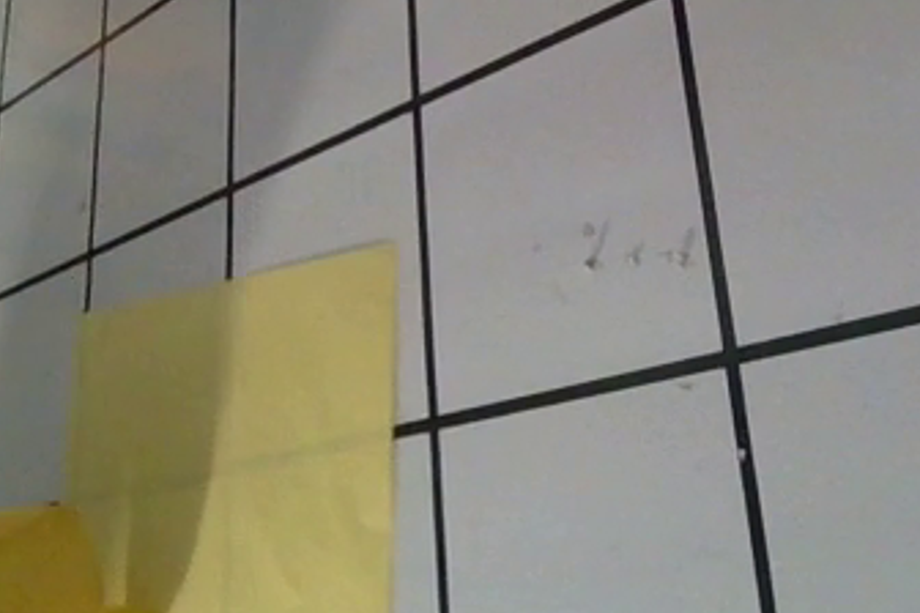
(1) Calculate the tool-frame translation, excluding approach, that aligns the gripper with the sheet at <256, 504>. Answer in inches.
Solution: Go 4.5 in to the left and 7.3 in down.
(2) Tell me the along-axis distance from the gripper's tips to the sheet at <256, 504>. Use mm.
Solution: That'd be 195 mm.
